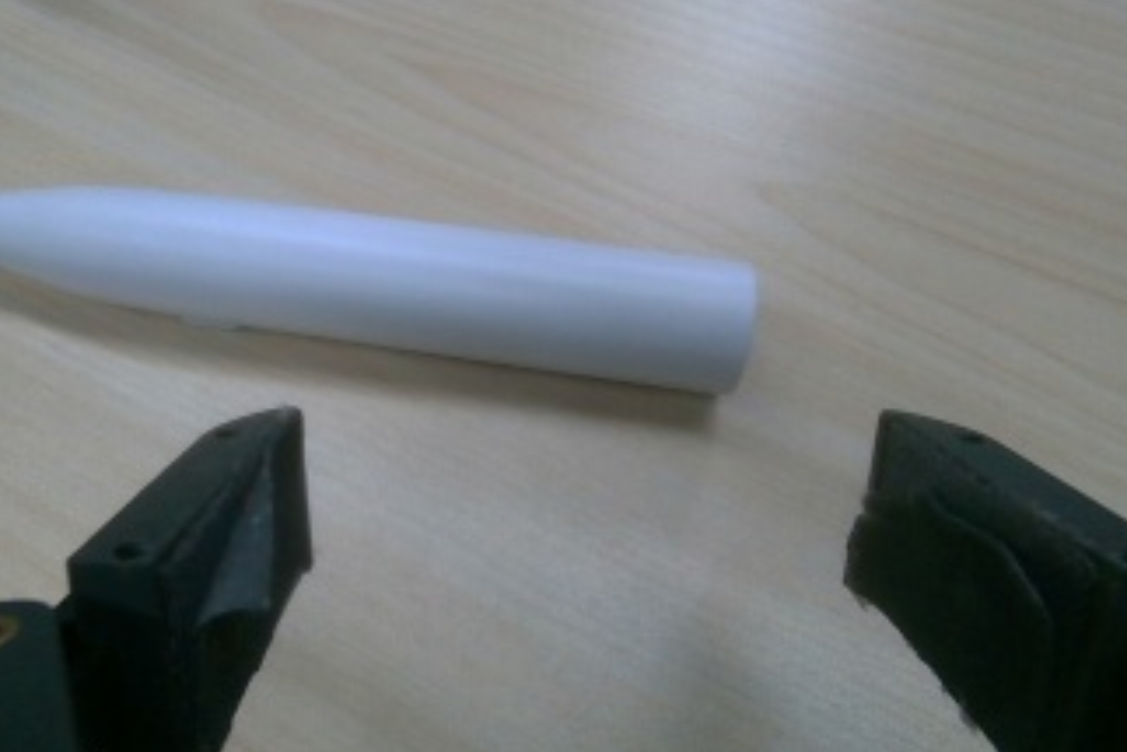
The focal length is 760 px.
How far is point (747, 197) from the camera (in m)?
0.183
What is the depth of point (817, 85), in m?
0.203
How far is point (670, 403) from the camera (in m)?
0.155
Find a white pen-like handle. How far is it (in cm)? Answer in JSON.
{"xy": [505, 299], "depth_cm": 14.3}
